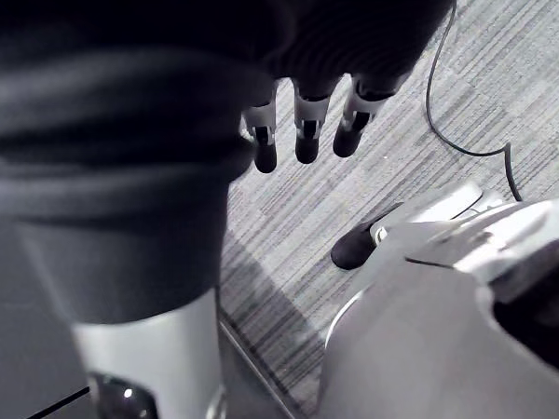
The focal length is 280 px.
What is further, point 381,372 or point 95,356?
point 381,372

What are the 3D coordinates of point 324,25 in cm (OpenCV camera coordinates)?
(1.0, -4.1, 6.5)

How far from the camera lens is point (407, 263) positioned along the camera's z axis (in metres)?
0.15

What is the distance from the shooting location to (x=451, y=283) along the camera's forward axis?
0.358 ft

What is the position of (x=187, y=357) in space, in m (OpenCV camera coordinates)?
(-0.025, 0.040, 0.074)

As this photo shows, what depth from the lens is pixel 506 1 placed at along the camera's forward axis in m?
0.60

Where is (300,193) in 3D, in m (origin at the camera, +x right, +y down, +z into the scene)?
(0.050, -0.039, 0.685)

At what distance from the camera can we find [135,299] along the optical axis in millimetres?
64

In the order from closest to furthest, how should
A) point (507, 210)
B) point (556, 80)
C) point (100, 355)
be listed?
point (100, 355), point (507, 210), point (556, 80)

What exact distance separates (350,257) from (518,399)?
556 millimetres

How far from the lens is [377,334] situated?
0.11 meters

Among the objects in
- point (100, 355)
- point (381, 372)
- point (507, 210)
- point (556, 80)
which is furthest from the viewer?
point (556, 80)

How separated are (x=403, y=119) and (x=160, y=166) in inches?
26.81

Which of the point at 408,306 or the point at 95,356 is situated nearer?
the point at 95,356

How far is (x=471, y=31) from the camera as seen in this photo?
61.2 cm

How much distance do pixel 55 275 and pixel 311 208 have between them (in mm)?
630

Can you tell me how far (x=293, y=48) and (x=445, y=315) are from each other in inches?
3.82

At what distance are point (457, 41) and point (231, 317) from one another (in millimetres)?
816

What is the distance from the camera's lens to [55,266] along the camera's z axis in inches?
2.32

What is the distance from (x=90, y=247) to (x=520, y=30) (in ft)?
2.75

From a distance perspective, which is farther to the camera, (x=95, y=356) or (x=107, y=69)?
(x=95, y=356)

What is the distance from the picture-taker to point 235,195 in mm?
727

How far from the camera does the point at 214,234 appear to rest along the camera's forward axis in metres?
0.07
